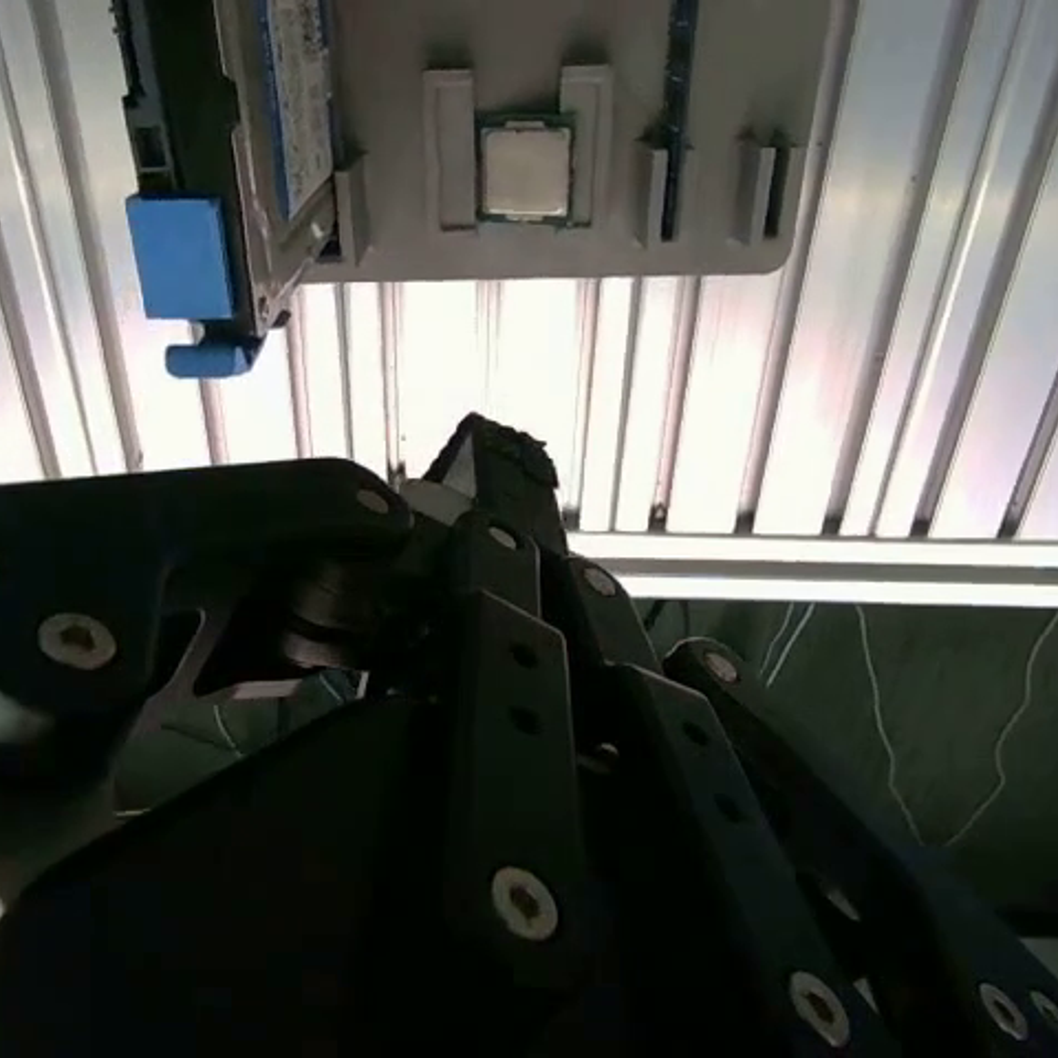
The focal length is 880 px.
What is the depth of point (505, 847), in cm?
6.8
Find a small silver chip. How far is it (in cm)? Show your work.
Pixel: (523, 159)
Opposite edges: (525, 122), (525, 221)
Apparent span = 221 - 122 = 99 px
Real span: about 3.3 cm
Distance = focal length * real span / apparent span = 880 * 3.3 / 99 = 29.3 cm
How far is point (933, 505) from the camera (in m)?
0.395
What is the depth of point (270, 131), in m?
0.207
